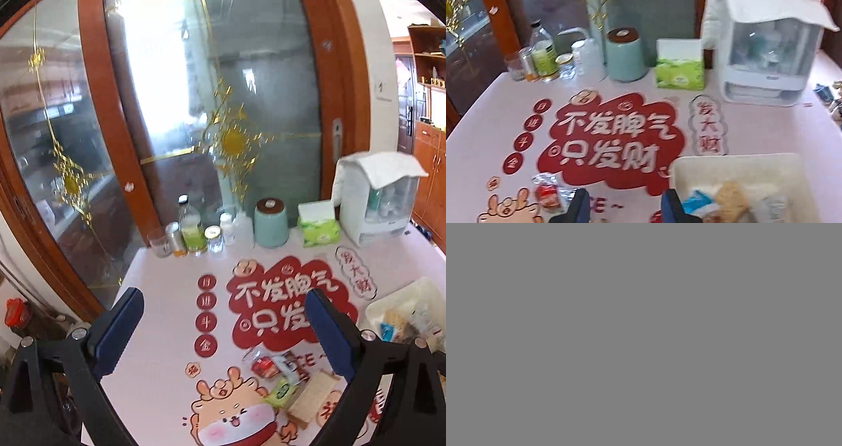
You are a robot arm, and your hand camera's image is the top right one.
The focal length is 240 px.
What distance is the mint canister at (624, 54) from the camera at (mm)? The depth is 621mm.
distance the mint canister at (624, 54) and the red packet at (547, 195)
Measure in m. Best guess: 0.407m.
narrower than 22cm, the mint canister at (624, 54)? Yes.
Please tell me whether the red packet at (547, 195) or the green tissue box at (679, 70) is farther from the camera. It's the green tissue box.
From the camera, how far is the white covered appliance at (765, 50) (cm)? Looks like 46.8cm.
